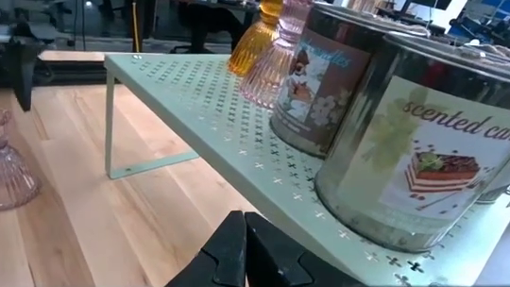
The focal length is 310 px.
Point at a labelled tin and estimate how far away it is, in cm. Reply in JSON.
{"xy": [424, 146], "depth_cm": 12.6}
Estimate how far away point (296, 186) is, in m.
0.183
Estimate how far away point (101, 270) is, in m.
0.278
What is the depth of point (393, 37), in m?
0.134
